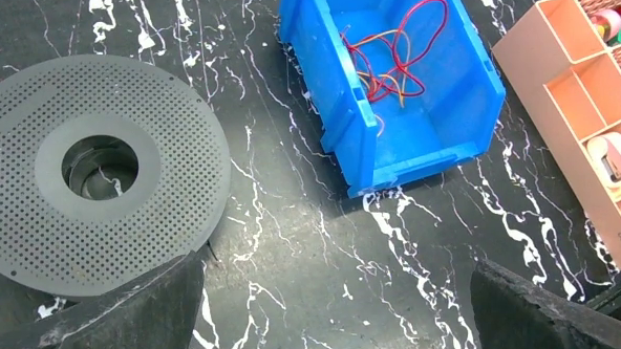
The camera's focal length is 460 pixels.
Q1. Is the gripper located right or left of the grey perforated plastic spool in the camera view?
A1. right

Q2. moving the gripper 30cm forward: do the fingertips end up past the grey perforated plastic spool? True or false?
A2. true

